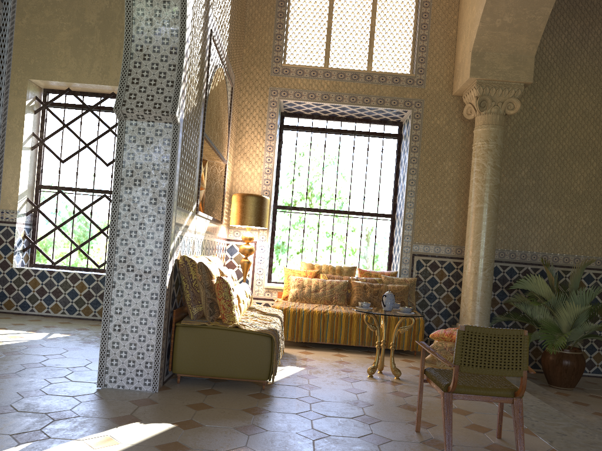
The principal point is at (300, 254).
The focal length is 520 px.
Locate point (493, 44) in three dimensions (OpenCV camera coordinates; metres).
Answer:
(3.63, -3.96, 9.82)

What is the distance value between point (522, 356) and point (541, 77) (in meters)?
8.55

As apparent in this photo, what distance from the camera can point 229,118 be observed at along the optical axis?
389 inches

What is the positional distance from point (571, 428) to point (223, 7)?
770 cm

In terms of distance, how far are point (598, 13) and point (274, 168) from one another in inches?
299

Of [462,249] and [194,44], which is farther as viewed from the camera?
[462,249]

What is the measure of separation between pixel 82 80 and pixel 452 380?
996cm

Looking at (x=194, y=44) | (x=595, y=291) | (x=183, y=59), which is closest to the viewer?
(x=183, y=59)

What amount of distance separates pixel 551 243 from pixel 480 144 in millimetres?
2755

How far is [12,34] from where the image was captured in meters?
2.54

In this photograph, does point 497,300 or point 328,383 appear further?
point 497,300

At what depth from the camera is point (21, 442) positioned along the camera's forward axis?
167 inches

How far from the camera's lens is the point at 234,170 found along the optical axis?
1100cm

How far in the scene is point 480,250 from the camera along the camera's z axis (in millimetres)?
10096

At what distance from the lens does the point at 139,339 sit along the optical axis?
19.6 ft

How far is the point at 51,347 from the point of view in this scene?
26.1 ft

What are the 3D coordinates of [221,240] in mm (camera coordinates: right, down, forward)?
(-1543, -275, 10161)

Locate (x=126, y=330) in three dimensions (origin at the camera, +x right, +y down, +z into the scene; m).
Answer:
(-2.00, 0.88, 5.97)

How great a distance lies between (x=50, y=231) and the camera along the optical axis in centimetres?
1134

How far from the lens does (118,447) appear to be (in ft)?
14.1

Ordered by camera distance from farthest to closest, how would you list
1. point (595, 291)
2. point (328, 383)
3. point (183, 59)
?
point (595, 291), point (328, 383), point (183, 59)

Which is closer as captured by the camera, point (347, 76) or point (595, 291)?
point (595, 291)

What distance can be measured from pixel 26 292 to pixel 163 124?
22.6 feet
